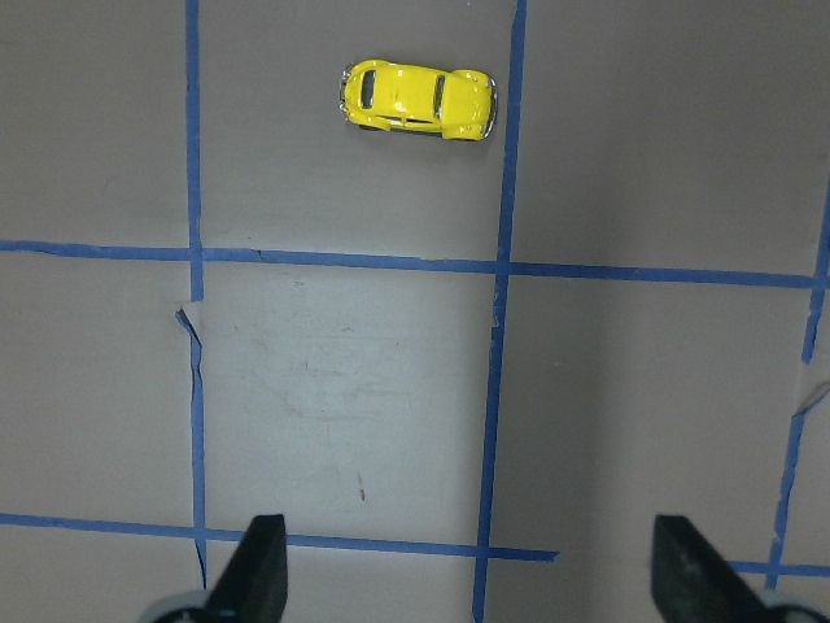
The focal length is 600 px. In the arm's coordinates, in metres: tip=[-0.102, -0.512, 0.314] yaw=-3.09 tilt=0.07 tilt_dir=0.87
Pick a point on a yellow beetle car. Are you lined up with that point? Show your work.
Yellow beetle car: at (387, 96)
Where the gripper would land: (453, 324)
Gap right in the picture ≈ -0.047 m
Gap up in the picture ≈ 0.167 m
Picture right, in the arm's axes = (cos(yaw), sin(yaw)) = (cos(-3.09), sin(-3.09)) = (-0.999, -0.052)
Picture up, in the arm's axes = (-sin(yaw), cos(yaw)) = (0.052, -0.999)
Move = gap right × picture right + gap up × picture up = -0.047 × (-0.999, -0.052) + 0.167 × (0.052, -0.999) = (0.056, -0.164) m
Goal = tip + move = (-0.102, -0.512) + (0.056, -0.164) = (-0.046, -0.676) m
Length of the move = √(0.056² + (-0.164)²) = 0.173 m
Lined up (within 0.02 m)? 0.173 ≥ 0.02, so no
